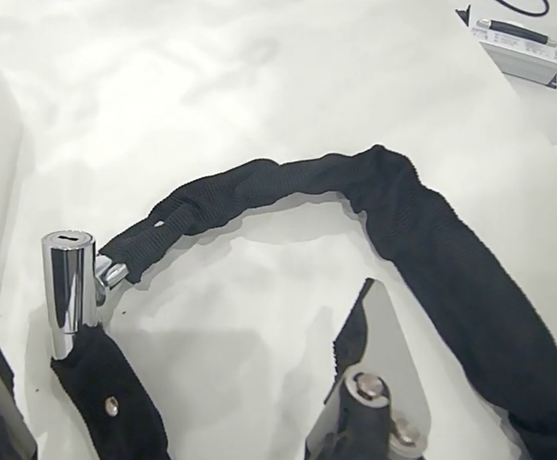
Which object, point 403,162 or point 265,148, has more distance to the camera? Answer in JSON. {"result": "point 265,148"}
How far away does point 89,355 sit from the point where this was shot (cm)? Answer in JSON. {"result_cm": 12.7}
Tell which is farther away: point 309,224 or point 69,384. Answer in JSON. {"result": "point 309,224"}
